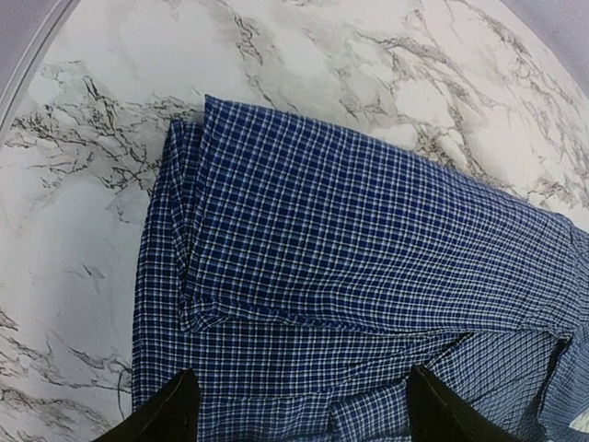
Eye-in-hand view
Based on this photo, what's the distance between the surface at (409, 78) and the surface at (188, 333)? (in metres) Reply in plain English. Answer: In the real scene, the surface at (409, 78) and the surface at (188, 333) are separated by 0.231 metres, point to point.
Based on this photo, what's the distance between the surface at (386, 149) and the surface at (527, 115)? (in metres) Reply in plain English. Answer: In the real scene, the surface at (386, 149) and the surface at (527, 115) are separated by 0.230 metres, point to point.
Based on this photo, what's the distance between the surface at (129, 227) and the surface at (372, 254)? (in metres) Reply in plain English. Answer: In the real scene, the surface at (129, 227) and the surface at (372, 254) are separated by 0.132 metres, point to point.
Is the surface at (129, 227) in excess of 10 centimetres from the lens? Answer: Yes
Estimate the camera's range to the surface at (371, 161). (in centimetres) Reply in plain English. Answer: From where the picture was taken, the surface at (371, 161) is about 17.1 centimetres away.
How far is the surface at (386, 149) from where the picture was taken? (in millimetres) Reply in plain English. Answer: The surface at (386, 149) has a depth from the camera of 174 millimetres.
